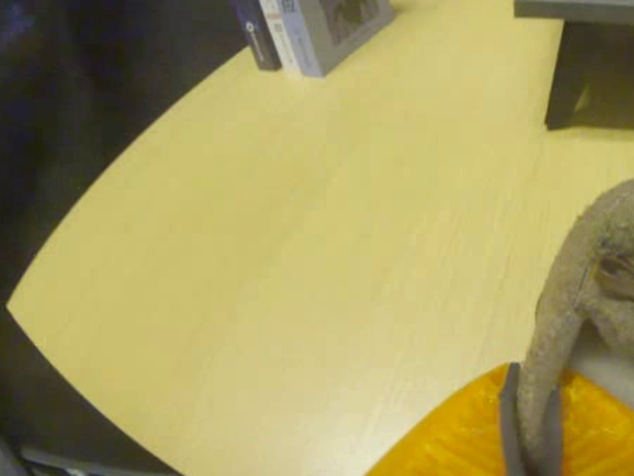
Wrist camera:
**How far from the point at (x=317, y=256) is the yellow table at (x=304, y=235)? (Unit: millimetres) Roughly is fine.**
approximately 26 mm

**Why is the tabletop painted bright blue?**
The tabletop isn't blue; it's a pale yellow, wood-like color.

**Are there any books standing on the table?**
Yes, a few books are standing near the far edge of the table.

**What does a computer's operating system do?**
It manages the computer's hardware and lets other programs run on it.

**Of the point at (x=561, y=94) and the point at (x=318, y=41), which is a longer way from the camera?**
the point at (x=318, y=41)

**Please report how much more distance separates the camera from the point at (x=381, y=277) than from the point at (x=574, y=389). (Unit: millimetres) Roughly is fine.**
approximately 180 mm

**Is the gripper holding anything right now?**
It doesn't appear to be holding anything, as no object can be seen in its grip.

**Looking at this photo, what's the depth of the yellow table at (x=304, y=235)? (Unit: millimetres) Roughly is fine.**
approximately 344 mm

